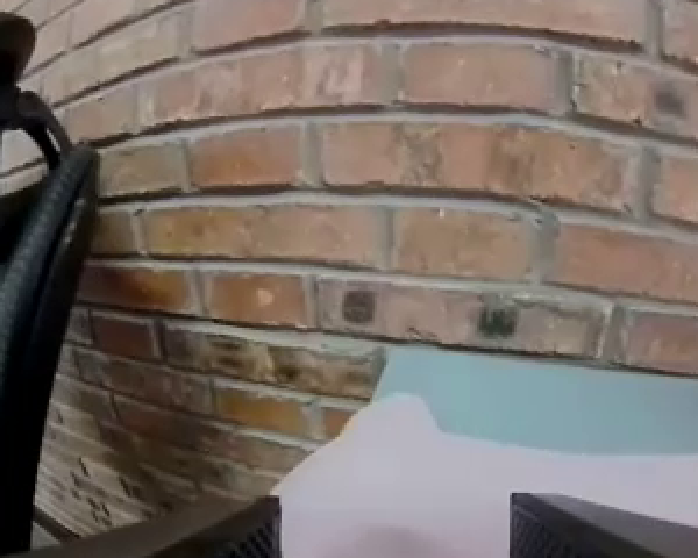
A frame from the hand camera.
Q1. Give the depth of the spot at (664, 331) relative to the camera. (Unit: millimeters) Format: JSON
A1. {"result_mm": 208}

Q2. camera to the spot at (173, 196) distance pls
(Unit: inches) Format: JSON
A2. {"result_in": 12.2}

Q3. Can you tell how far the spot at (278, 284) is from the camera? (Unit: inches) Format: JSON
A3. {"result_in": 11.8}

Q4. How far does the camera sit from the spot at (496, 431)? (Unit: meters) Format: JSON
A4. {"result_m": 0.169}

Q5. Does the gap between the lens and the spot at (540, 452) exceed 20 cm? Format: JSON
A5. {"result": false}

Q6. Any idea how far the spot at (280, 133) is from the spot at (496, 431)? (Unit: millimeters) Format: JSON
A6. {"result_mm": 258}

